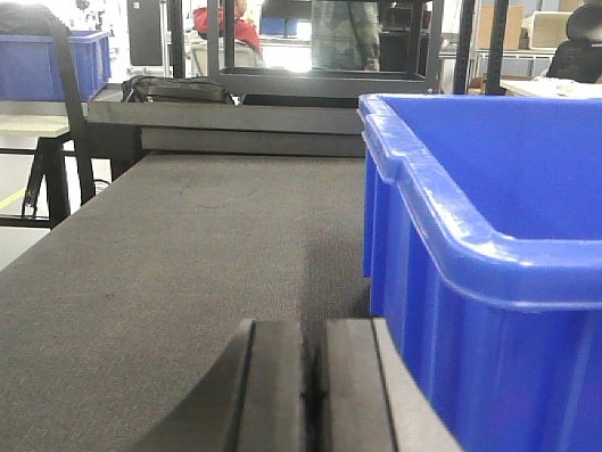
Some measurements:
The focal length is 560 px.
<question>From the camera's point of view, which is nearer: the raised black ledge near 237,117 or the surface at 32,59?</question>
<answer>The raised black ledge near 237,117</answer>
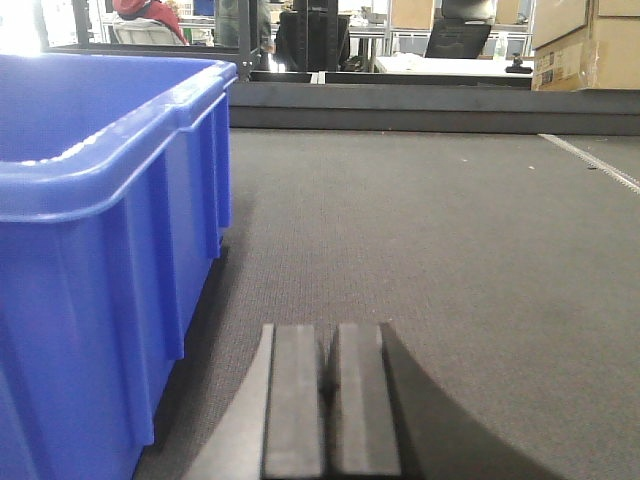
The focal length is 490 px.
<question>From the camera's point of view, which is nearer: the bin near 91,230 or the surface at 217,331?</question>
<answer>The bin near 91,230</answer>
